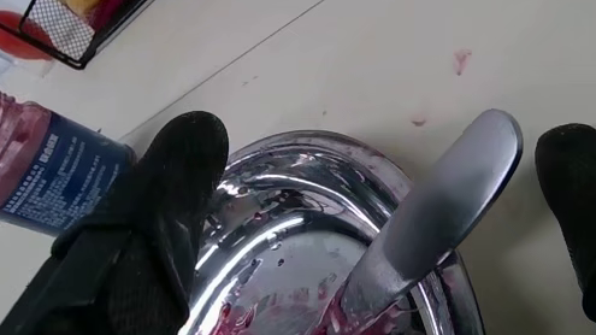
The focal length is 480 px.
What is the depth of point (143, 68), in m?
0.34
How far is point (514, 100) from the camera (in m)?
0.12
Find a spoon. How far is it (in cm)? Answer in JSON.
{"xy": [435, 217], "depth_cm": 7.7}
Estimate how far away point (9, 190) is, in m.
0.21
